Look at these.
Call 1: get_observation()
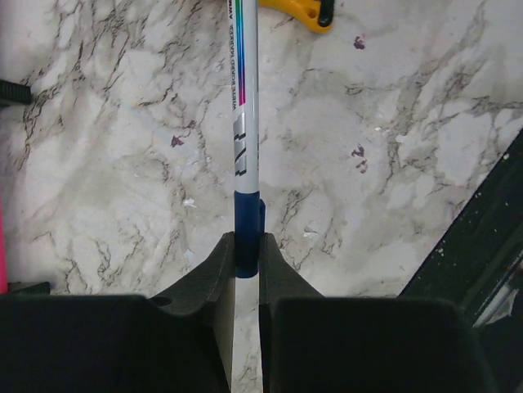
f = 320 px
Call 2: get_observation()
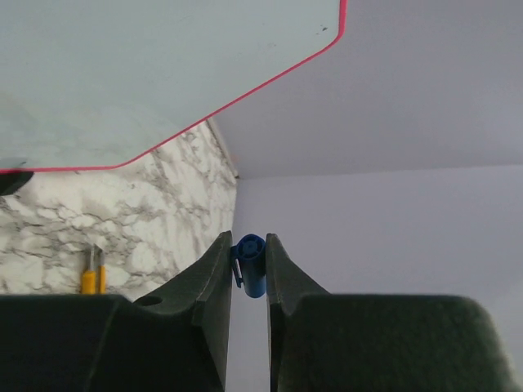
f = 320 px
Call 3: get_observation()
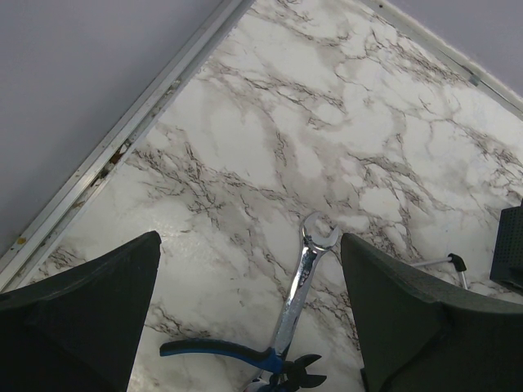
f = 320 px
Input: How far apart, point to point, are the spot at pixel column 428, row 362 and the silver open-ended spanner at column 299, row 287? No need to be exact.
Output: 11in
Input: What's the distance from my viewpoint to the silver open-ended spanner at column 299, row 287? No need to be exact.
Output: 13in
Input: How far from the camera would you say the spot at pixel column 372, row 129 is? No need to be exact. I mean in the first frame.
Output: 9in
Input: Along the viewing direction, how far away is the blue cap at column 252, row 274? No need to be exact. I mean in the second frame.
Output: 5in
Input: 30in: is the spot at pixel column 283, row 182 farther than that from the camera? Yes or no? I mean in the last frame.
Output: no
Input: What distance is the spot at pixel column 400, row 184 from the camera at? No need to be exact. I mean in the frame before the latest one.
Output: 36in
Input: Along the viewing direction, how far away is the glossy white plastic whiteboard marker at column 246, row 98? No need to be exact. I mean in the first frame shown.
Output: 5in
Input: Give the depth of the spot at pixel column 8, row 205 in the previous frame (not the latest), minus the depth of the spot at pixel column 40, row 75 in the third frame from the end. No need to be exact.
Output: 2in
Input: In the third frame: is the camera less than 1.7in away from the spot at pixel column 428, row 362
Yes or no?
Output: no
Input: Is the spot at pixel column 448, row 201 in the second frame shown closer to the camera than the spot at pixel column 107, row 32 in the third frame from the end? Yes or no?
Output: no
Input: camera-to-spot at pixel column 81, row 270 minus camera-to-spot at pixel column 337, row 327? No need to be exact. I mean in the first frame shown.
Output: 8in
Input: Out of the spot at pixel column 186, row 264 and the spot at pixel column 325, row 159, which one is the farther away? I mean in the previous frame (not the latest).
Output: the spot at pixel column 325, row 159
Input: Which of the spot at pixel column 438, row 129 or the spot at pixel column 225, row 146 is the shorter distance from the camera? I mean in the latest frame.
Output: the spot at pixel column 225, row 146
